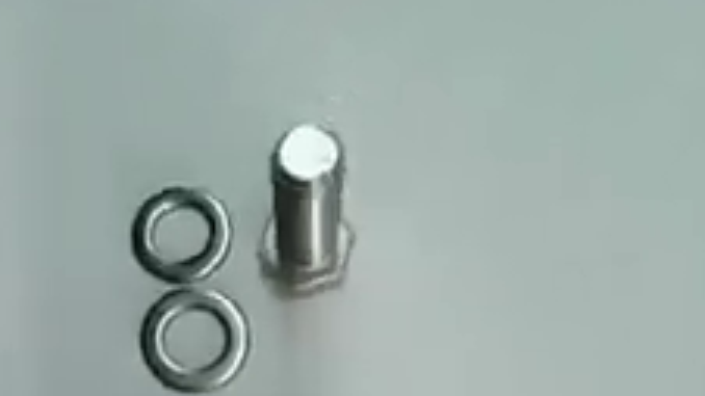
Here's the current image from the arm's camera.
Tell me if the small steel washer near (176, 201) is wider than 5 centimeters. no
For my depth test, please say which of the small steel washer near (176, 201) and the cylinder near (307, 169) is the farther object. That would be the small steel washer.
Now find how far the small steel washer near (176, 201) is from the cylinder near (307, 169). Estimated: 8.6 centimeters.
